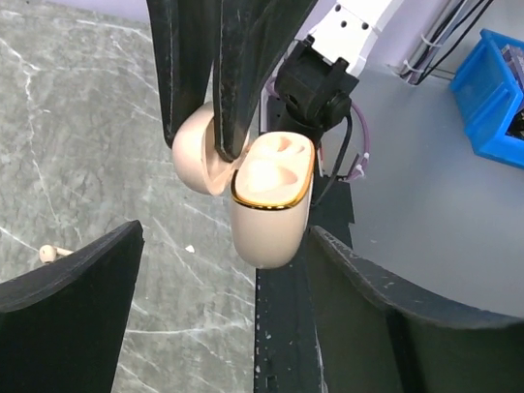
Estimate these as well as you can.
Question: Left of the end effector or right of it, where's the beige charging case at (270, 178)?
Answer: right

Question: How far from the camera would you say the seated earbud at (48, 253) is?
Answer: 14.0 in

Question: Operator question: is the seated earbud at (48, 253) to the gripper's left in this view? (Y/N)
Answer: Y

